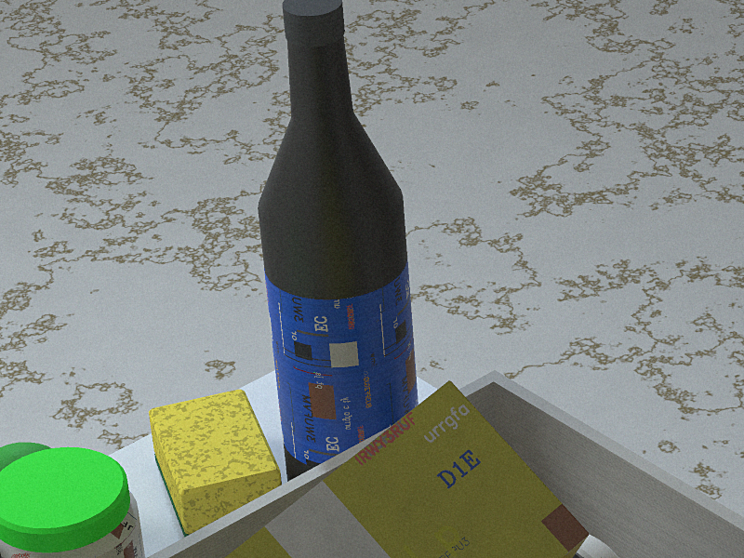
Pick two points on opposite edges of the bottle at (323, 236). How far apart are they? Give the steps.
Actual size ≈ 7.5 cm
Edge pixels: (261, 243), (404, 228)
Apparent size = √((404 - 261)² + (243 - 228)²) = 144 px
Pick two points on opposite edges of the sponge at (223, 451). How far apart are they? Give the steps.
Actual size ≈ 6.5 cm
Edge pixels: (161, 475), (264, 436)
Apparent size = √((264 - 161)² + (475 - 436)²) = 110 px
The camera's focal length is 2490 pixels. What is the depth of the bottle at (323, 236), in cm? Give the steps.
Distance = focal length · actual size / apparent size = 2490 · 7.5 / 144 = 129.7 cm
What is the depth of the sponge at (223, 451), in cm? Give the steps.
Distance = focal length · actual size / apparent size = 2490 · 6.5 / 110 = 147.1 cm
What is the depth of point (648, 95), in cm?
325.0
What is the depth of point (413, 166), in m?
3.13
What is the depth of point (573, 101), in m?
3.25
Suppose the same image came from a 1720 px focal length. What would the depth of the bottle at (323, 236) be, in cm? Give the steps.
Distance = focal length · actual size / apparent size = 1720 · 7.5 / 144 = 89.6 cm
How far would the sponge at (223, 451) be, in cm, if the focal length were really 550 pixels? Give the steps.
Distance = focal length · actual size / apparent size = 550 · 6.5 / 110 = 32.5 cm
